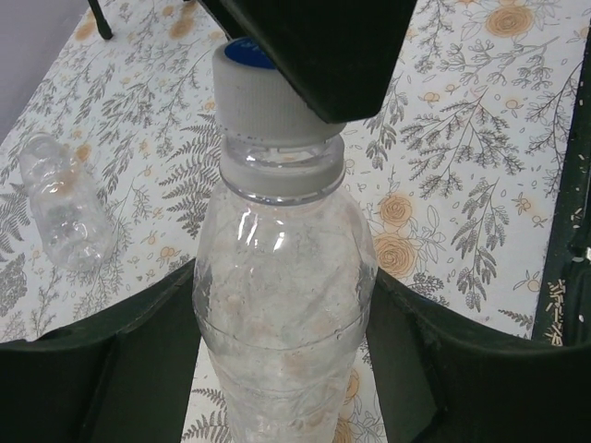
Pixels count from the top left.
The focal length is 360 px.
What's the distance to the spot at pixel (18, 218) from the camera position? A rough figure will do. 47 cm
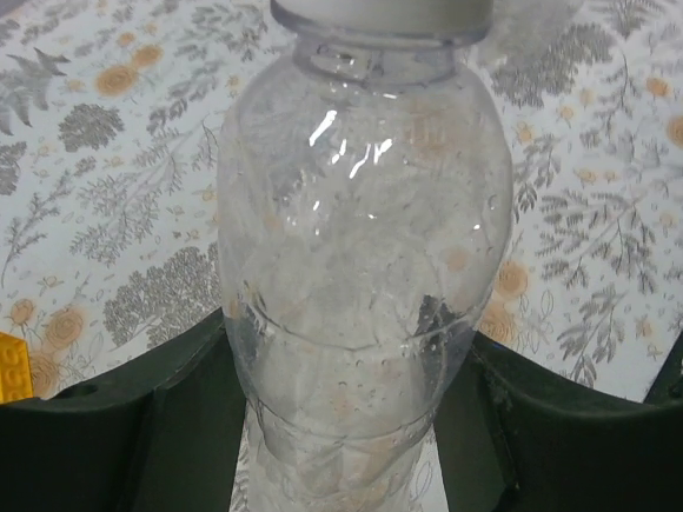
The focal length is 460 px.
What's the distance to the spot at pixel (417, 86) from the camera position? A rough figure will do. 43 cm
